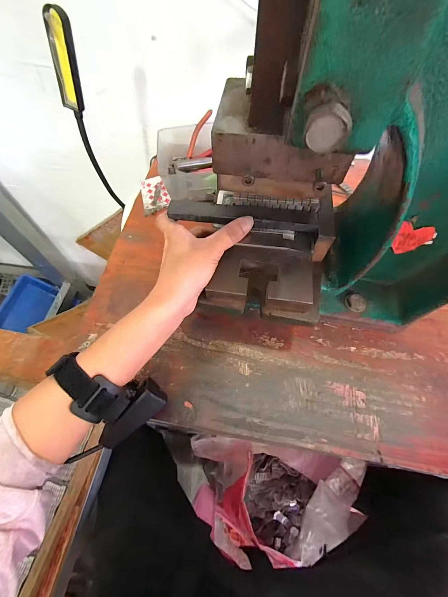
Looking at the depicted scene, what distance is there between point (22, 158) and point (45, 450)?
74.4 cm

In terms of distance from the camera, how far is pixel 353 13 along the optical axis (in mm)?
89

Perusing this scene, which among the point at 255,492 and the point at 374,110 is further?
the point at 255,492

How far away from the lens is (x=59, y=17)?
0.751 feet

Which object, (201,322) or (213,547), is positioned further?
(213,547)

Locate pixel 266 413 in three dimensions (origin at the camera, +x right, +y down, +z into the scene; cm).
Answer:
(4.7, 12.7, 29.9)

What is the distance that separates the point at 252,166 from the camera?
202 mm

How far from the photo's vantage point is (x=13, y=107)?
0.52 metres

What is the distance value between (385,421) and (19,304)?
1256mm

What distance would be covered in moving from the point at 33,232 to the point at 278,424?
37.96 inches

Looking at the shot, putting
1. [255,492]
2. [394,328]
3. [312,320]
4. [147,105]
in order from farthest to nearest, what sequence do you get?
[255,492]
[147,105]
[394,328]
[312,320]

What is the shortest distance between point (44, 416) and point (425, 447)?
365 mm

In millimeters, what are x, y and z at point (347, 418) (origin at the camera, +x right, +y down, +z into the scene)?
(134, 131, 296)

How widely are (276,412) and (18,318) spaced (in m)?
1.16

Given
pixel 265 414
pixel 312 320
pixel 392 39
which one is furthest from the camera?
pixel 265 414

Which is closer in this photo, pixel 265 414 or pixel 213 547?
pixel 265 414

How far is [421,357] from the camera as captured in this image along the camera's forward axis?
0.33 metres

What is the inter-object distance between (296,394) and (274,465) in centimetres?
66.3

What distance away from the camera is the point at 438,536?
364mm

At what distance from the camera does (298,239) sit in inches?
10.65

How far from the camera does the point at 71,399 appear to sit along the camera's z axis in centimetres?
21.7

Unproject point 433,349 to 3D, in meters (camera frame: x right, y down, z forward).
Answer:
(0.257, 0.062, 0.335)

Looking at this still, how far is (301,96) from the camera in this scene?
112 millimetres
